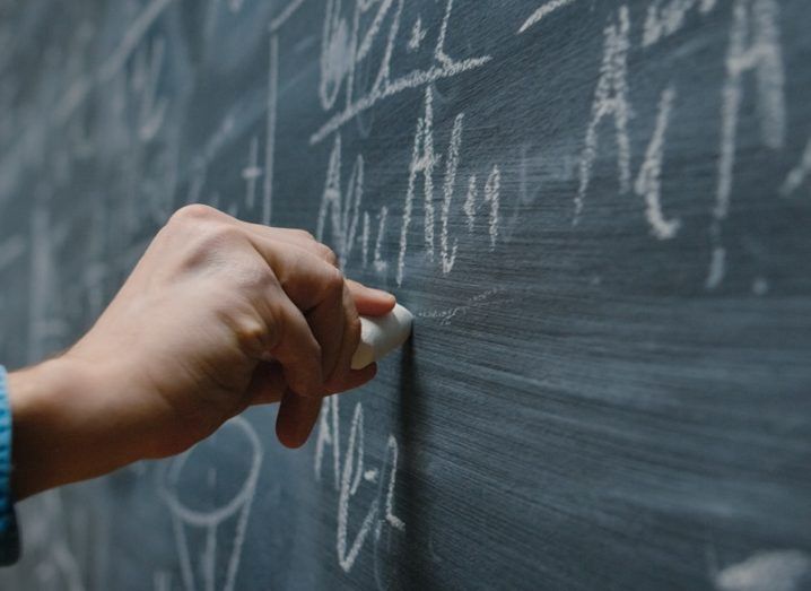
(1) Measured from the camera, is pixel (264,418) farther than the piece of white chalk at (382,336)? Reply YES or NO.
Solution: YES
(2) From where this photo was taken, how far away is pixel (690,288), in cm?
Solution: Close to 30.4 cm.
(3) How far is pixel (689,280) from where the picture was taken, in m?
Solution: 0.304 m from the camera.
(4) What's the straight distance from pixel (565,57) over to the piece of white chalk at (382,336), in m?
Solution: The distance is about 0.102 m.
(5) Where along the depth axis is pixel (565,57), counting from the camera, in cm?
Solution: Roughly 33.9 cm.
